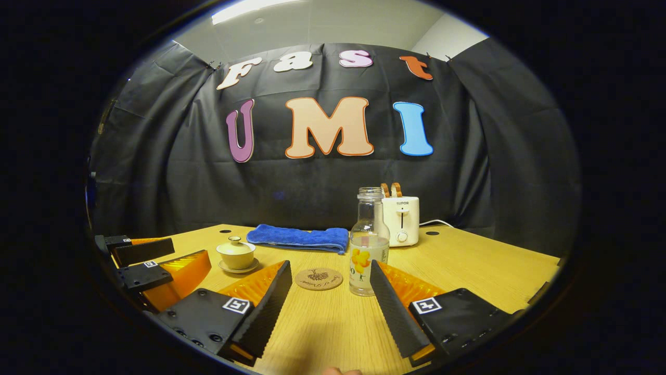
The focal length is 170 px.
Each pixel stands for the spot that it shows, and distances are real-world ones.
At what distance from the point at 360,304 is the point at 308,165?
2.057ft

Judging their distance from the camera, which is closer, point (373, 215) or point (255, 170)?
point (373, 215)

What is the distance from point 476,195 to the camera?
652 millimetres

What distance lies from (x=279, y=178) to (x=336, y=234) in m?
0.386

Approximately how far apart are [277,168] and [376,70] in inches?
32.54

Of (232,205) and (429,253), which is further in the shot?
(232,205)

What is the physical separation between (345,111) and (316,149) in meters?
0.250

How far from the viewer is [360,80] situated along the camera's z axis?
0.682 meters

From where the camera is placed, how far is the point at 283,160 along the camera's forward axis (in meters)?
0.717

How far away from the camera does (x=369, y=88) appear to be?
2.237 ft

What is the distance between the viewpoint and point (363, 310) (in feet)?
0.671

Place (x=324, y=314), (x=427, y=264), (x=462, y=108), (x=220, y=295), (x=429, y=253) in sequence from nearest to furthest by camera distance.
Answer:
(x=220, y=295), (x=324, y=314), (x=427, y=264), (x=429, y=253), (x=462, y=108)

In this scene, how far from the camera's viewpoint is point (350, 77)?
68.3 centimetres

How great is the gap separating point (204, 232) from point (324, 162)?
683mm

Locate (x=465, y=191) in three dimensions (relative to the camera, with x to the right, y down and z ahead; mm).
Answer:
(685, -1, 667)

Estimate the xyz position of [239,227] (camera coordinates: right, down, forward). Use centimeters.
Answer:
(-49.1, 20.7, 73.9)

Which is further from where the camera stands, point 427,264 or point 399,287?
point 427,264

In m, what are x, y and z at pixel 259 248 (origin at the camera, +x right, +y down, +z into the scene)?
(-0.253, 0.219, 0.495)

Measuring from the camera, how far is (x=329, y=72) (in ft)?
2.251

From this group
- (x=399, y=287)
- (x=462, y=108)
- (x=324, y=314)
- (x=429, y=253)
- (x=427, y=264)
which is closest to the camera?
(x=399, y=287)

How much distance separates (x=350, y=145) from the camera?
0.699 metres

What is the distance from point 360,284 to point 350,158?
1.896 ft

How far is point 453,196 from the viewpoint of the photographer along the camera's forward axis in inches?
27.08
